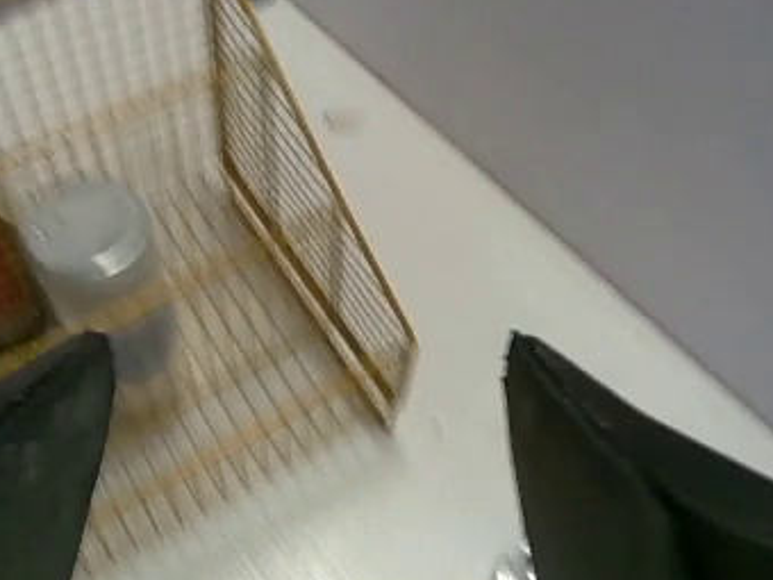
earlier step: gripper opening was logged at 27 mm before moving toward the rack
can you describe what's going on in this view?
a gold wire rack sits on a white surface next to a plain greyish wall, with a pale, cloudy-looking round container and part of a reddish-brown item in it. two dark gripper fingers reach in from the lower edges, and something shiny peeks in at the bottom. the picture is a bit blurry.
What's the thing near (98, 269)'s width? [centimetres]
approx. 5.6 cm
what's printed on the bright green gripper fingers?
the fingers are black or dark grey, not green
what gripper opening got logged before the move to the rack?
the gripper opening was logged at 27 mm.
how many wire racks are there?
just one
